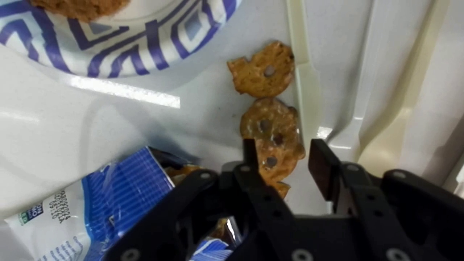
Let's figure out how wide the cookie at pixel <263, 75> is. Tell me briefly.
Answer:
4cm, roughly.
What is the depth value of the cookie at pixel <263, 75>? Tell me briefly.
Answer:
17cm from the camera.
